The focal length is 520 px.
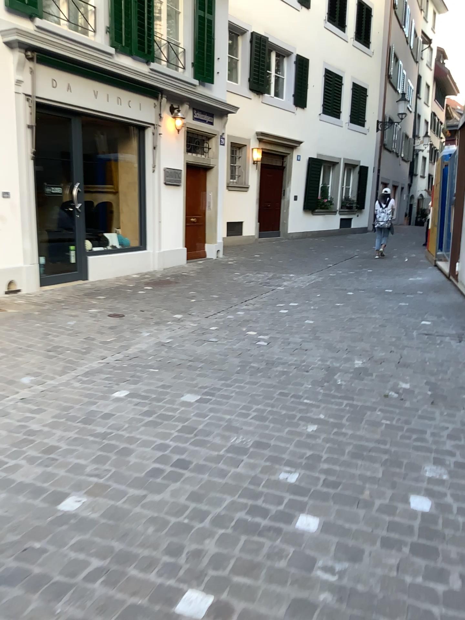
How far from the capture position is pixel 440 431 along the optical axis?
9.49ft

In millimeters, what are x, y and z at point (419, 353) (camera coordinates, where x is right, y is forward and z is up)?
(1598, 4391, -430)

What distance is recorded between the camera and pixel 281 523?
209 cm

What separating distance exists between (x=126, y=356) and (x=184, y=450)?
178 centimetres

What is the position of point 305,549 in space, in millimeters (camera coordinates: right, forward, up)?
(275, 1927, -922)

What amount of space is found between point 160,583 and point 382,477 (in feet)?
3.80

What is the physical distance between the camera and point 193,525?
208 centimetres

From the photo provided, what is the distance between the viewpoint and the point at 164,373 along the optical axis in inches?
154

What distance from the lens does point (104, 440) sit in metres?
2.81

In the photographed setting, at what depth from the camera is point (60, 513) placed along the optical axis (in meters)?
2.15

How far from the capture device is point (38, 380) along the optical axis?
371cm

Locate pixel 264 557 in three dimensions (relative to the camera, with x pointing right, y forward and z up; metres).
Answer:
(0.12, 1.89, -0.93)

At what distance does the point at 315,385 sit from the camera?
366 cm

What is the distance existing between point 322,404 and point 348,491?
1.03 metres

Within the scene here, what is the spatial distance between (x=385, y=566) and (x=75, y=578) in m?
1.09

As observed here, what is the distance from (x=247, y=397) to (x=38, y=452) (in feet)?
4.42

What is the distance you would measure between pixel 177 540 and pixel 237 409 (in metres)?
1.29

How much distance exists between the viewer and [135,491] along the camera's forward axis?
2.32 meters
